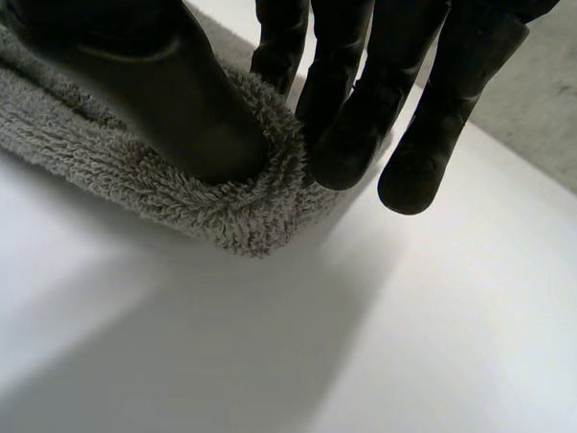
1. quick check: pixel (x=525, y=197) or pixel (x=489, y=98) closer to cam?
Pixel (x=525, y=197).
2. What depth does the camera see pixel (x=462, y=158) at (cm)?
It's roughly 47.5 cm from the lens.
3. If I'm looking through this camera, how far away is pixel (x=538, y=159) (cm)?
Somewhere near 57.7 cm.
